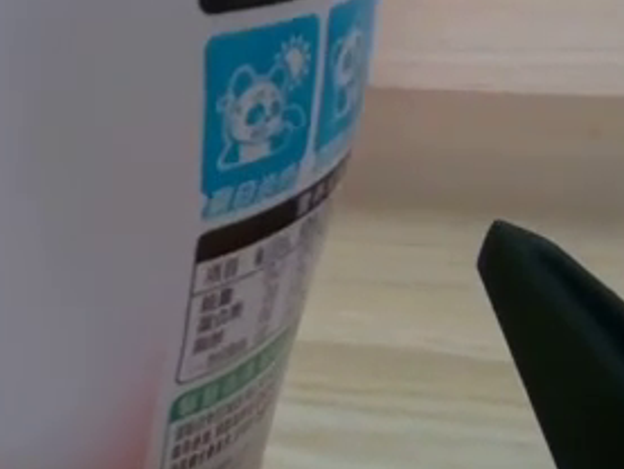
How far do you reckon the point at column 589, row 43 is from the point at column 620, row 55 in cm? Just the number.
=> 1.6
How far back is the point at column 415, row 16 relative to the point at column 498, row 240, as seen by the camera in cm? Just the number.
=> 28.5
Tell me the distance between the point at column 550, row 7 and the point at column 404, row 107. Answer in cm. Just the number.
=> 8.2
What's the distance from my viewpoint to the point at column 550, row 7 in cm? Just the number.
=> 40.4
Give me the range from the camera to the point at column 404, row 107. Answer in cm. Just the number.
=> 40.8
